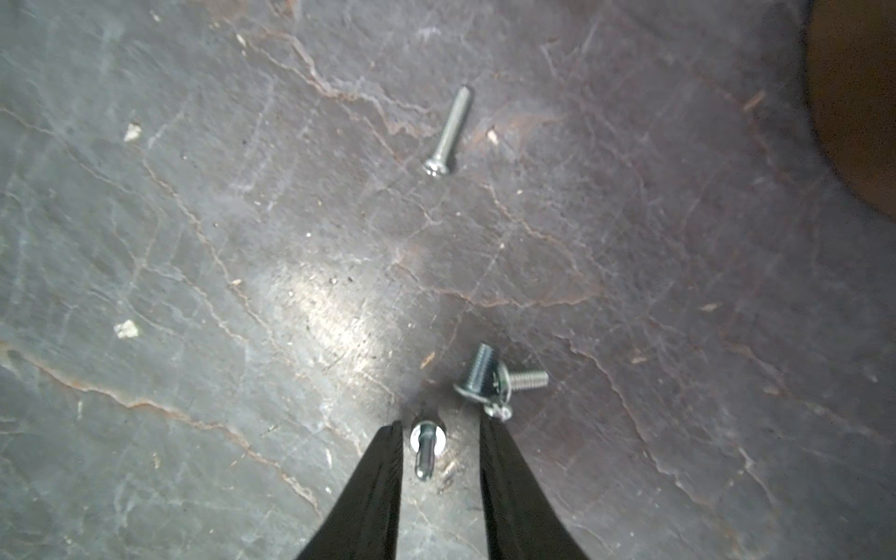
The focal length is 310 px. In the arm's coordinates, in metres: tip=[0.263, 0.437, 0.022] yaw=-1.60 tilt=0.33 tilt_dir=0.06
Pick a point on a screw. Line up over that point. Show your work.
Screw: pixel (425, 449)
Spot straight below the gripper: (444, 432)
Gap right in the image ≈ -0.006 m
Gap up in the image ≈ -0.002 m
Image right, in the arm's axes = (cos(yaw), sin(yaw)) = (cos(-1.60), sin(-1.60)) = (-0.029, -1.000)
Image up, in the arm's axes = (-sin(yaw), cos(yaw)) = (1.000, -0.029)
Move = gap right · image right + gap up · image up = -0.006 · (-0.029, -1.000) + (-0.002) · (1.000, -0.029) = (-0.002, 0.006) m
Target = tip + move = (0.263, 0.437) + (-0.002, 0.006) = (0.261, 0.443) m
Distance to move = √((-0.002)² + 0.006²) = 0.006 m
Lined up to begin with (within 0.02 m)? 0.006 < 0.02, so yes
